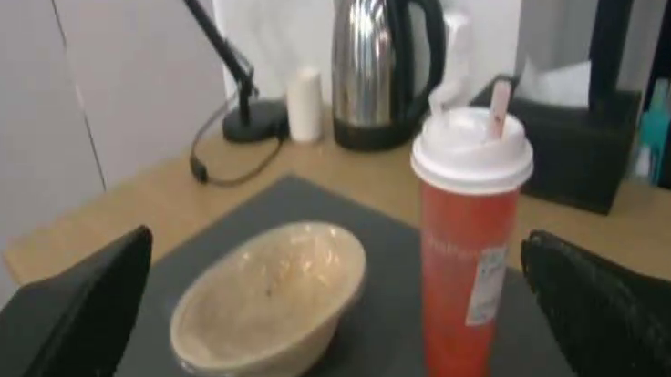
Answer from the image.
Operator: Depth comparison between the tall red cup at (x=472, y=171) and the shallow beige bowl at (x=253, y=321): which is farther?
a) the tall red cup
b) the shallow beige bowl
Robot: b
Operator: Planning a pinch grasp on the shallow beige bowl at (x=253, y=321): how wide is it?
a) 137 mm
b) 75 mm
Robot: a
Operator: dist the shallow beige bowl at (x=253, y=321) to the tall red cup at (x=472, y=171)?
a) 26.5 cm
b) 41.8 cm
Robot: a
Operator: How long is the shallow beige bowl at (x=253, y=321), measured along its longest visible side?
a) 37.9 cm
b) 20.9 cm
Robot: b
